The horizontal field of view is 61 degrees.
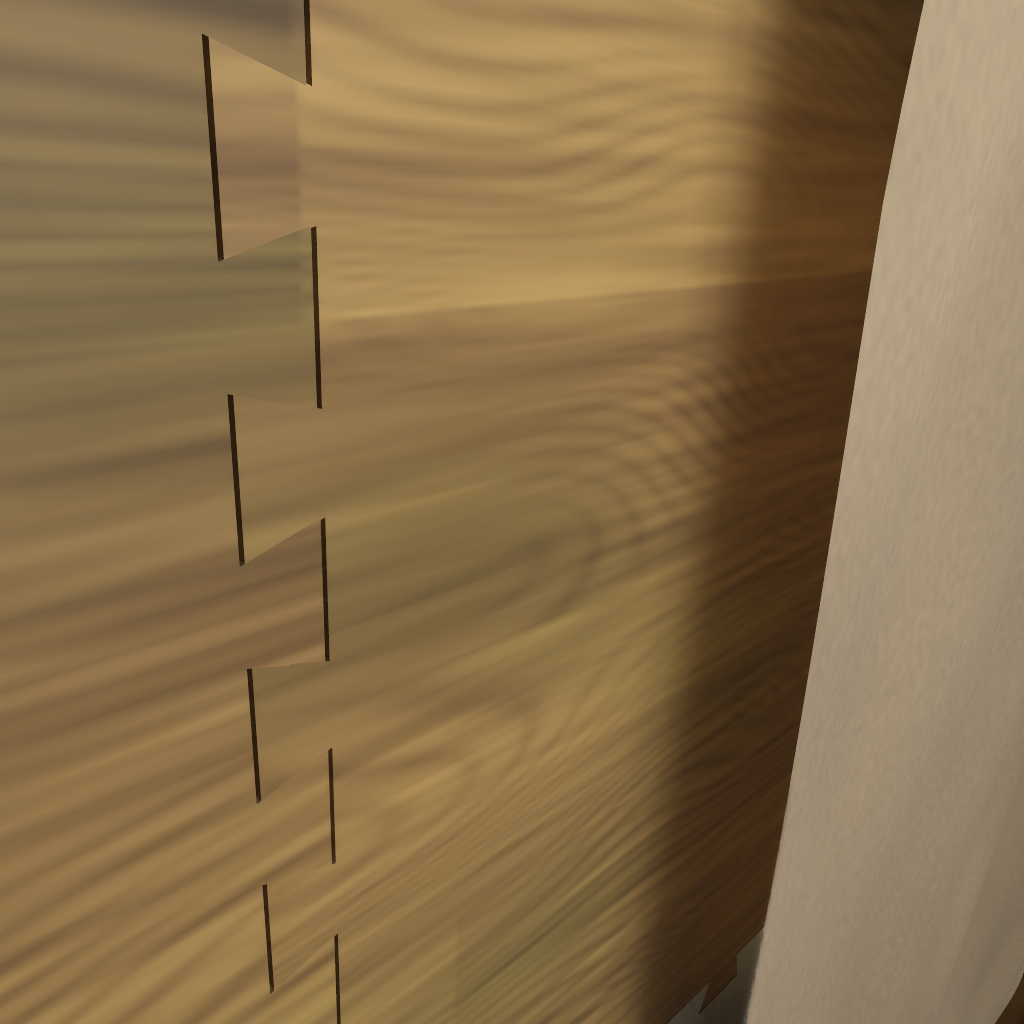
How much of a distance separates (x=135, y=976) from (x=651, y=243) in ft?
0.59

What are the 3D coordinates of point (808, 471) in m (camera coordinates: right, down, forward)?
(0.098, -0.013, 0.289)

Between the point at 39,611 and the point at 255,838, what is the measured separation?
6.7 cm

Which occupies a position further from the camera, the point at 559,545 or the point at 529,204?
the point at 559,545

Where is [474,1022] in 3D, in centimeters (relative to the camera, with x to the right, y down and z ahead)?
(-1.1, 14.4, 24.7)

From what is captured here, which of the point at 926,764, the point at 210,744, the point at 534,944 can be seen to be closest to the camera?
the point at 210,744

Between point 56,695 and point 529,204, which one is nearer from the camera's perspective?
point 56,695

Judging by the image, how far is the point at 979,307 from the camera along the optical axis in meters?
0.26

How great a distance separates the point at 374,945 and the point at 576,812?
70 mm

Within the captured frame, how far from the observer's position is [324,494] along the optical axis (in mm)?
156

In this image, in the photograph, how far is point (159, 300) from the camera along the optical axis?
0.12m

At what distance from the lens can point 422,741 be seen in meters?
0.19

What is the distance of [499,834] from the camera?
0.744ft

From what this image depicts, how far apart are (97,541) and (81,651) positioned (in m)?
0.02

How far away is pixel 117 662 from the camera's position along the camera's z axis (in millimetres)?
138

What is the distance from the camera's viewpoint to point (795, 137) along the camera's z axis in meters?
0.23

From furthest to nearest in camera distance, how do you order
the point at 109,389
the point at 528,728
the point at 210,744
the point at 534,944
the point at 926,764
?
the point at 926,764, the point at 534,944, the point at 528,728, the point at 210,744, the point at 109,389

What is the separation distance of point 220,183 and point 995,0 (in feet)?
0.58

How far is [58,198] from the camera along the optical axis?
112mm

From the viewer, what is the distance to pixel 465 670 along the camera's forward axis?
197 millimetres

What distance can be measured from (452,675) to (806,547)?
163 mm

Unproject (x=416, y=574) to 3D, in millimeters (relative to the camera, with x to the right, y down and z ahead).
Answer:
(-19, 13, 177)
